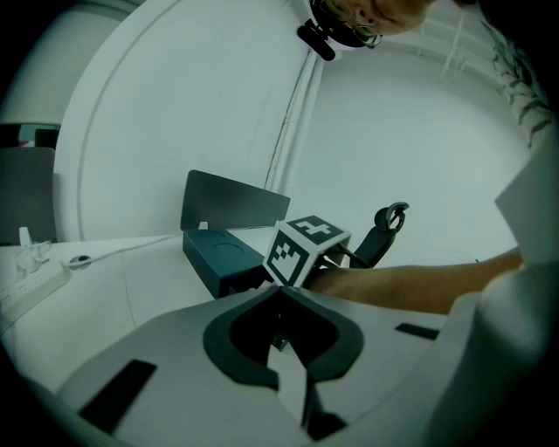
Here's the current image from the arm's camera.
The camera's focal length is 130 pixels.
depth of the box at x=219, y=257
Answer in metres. 0.289 m
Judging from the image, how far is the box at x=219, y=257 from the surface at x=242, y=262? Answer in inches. 2.1 in
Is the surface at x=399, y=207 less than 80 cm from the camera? Yep
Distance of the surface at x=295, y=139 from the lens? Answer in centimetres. 106.0 cm
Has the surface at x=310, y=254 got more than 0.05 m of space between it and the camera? Yep
